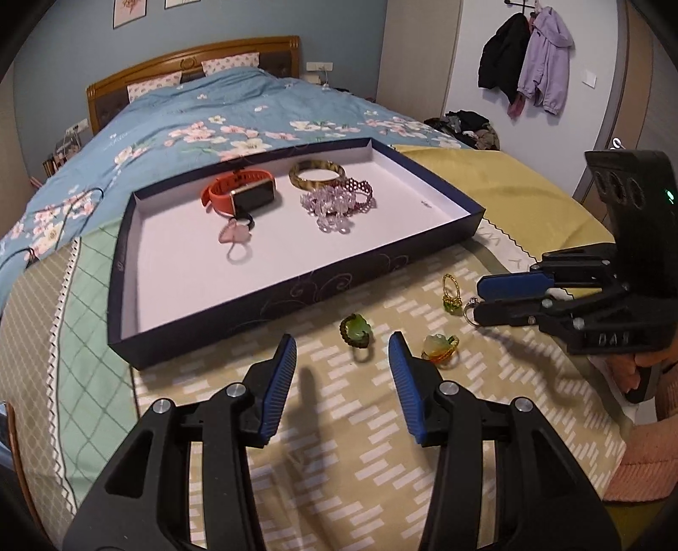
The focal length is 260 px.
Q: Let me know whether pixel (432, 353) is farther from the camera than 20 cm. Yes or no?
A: No.
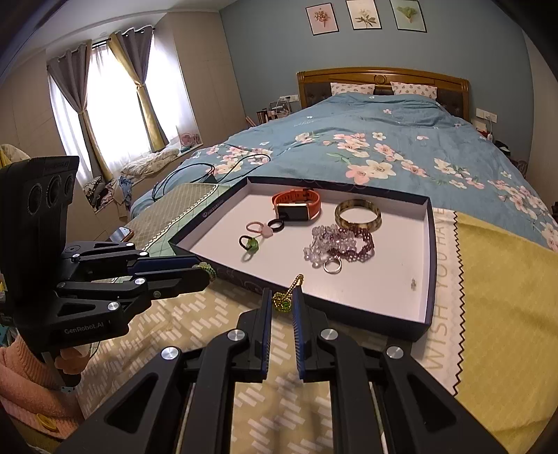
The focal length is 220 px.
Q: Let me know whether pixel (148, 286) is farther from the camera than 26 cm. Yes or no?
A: No.
